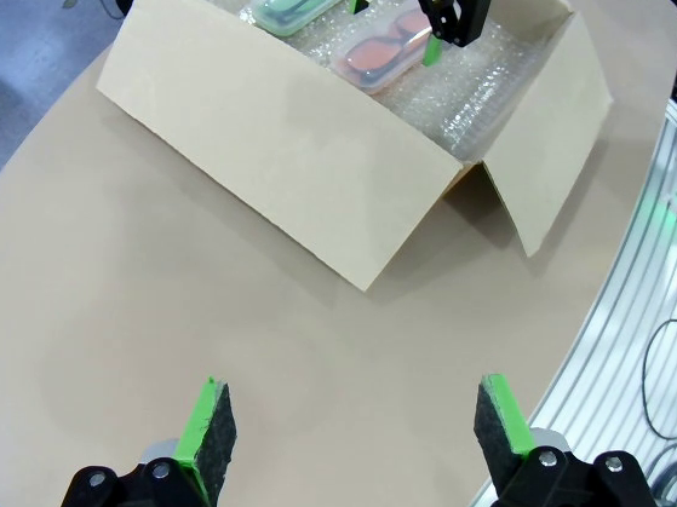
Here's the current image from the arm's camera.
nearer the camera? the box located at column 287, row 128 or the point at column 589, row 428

the box located at column 287, row 128

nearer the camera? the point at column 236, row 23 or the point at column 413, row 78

the point at column 236, row 23

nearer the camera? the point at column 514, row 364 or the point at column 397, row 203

the point at column 397, row 203

